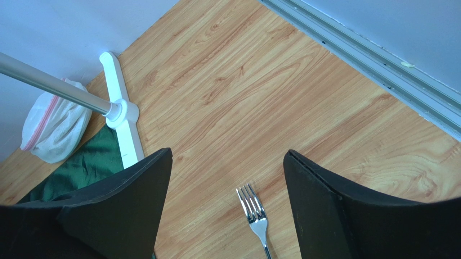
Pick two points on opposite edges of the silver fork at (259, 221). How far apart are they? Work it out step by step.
Real span ~ 2.2 cm
Opposite edges: (249, 225), (267, 218)
Apparent span = sqrt((267 - 249)**2 + (225 - 218)**2) = 19 px
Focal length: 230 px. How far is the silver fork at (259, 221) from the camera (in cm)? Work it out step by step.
Depth = focal length * real span / apparent span = 230 * 2.2 / 19 = 26.6 cm
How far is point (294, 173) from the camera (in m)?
0.125
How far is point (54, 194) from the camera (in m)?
0.442
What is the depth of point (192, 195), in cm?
31.8
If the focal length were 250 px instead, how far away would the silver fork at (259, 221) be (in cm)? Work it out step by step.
Depth = focal length * real span / apparent span = 250 * 2.2 / 19 = 28.9 cm
